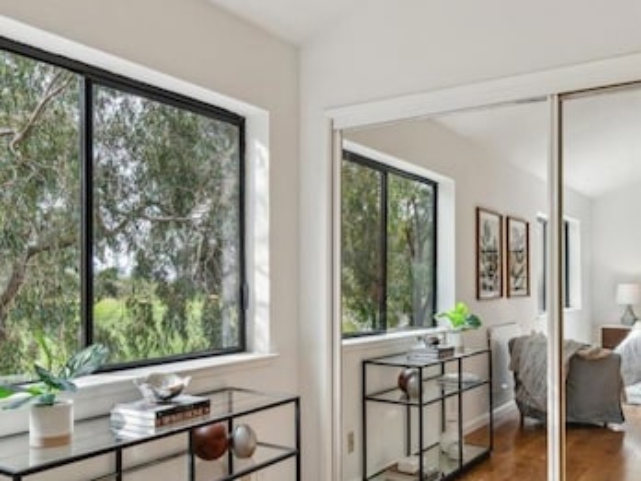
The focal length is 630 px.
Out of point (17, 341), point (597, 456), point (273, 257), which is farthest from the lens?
point (273, 257)

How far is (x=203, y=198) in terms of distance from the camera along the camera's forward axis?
2.86m

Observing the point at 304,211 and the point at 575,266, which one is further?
the point at 304,211

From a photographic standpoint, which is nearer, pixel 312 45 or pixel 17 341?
pixel 17 341

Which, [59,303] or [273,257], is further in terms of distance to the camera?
[273,257]

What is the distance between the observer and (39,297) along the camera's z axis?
2.16 m

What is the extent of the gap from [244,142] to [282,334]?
96 centimetres

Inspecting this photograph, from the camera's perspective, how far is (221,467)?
8.19ft

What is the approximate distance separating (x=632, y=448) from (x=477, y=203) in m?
1.20

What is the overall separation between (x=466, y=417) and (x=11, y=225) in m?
2.08

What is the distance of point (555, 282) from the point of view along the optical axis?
8.63ft

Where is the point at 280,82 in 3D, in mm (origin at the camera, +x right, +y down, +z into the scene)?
(-197, -772, 3181)

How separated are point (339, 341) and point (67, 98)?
5.46 feet

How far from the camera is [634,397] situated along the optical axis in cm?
253

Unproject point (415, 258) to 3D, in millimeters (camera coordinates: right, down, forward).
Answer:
(450, 93, 3022)

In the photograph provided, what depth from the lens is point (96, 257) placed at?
2347 millimetres

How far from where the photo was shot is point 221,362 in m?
2.71

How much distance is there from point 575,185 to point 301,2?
4.79 feet

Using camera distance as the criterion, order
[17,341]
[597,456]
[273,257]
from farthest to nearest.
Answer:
[273,257], [597,456], [17,341]

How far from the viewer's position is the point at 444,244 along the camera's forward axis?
2.96m

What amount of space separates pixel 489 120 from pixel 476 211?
393 mm

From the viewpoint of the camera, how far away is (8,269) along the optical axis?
2084mm

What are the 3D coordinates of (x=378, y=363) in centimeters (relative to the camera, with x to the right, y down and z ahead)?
(29, 62, 314)
